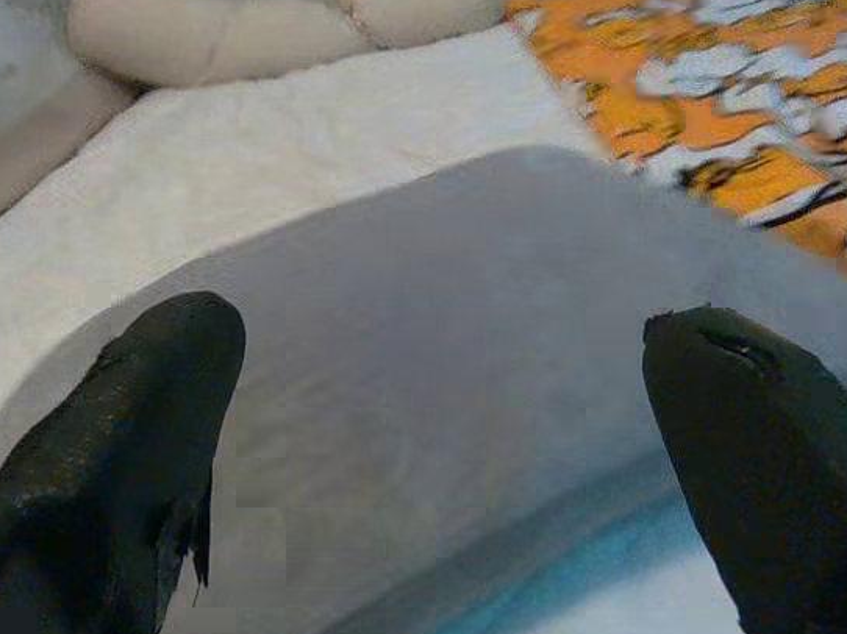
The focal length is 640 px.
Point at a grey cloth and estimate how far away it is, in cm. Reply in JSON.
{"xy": [439, 423], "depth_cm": 23.4}
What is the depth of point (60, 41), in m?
1.021
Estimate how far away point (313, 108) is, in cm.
92.0
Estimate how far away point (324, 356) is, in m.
0.249
